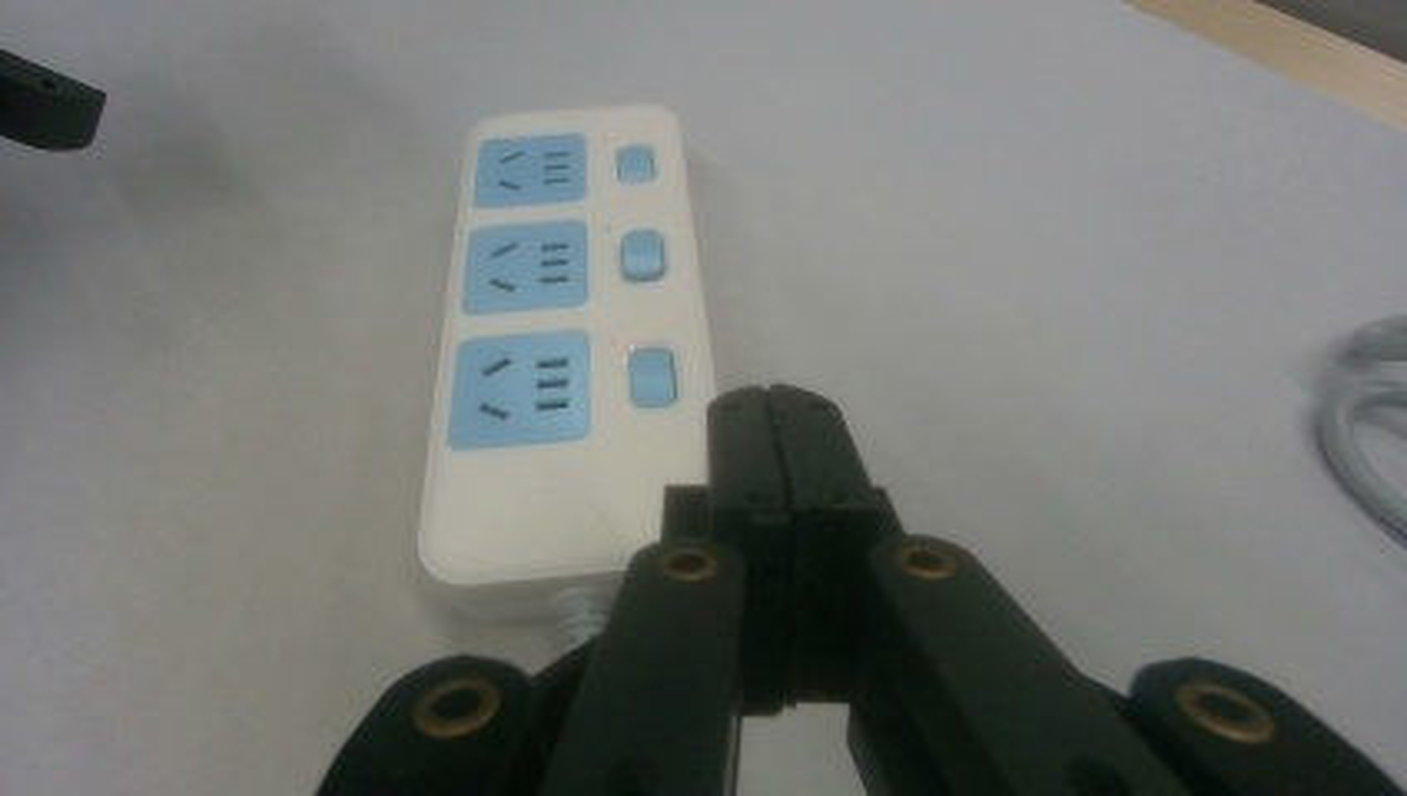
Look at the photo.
- How wide is the power strip where the fingers would close on it (inches)?
- approximately 2.8 inches
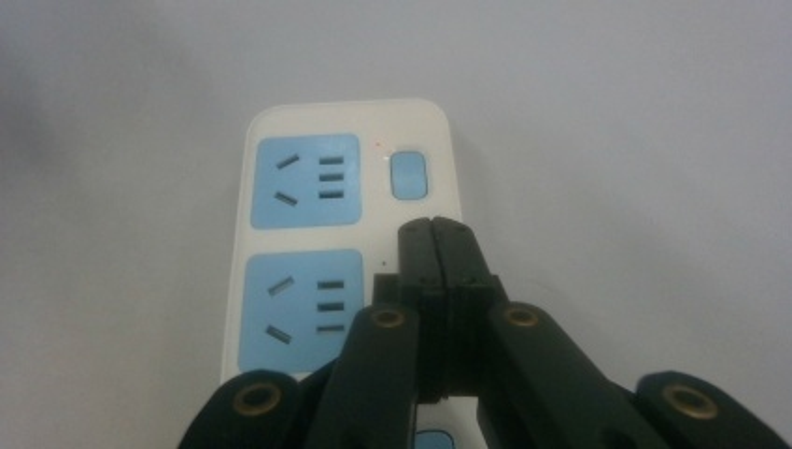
- How wide is the small blue switch at (408, 163) where the fingers would close on it (inches)?
- approximately 0.5 inches
